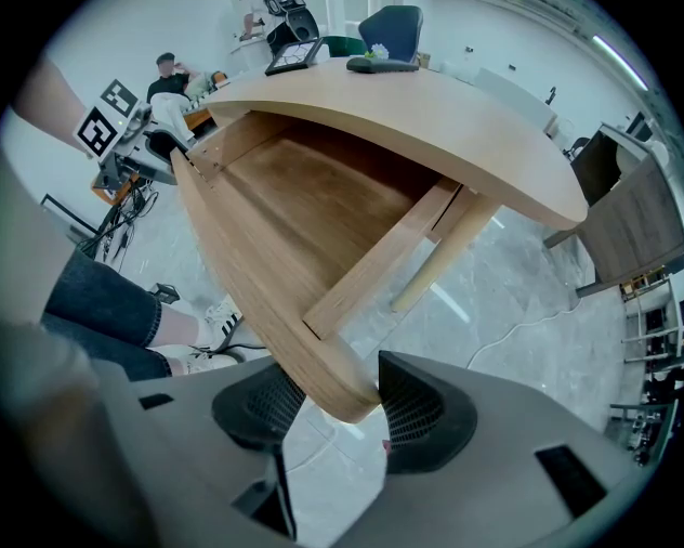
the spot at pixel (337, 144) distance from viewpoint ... 20.9 centimeters.
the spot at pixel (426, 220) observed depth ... 11.0 centimeters.
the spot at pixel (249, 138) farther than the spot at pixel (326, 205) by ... 3.5 centimeters.
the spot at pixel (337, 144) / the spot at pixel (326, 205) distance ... 12.5 centimeters.
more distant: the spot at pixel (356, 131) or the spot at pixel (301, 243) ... The spot at pixel (301, 243).
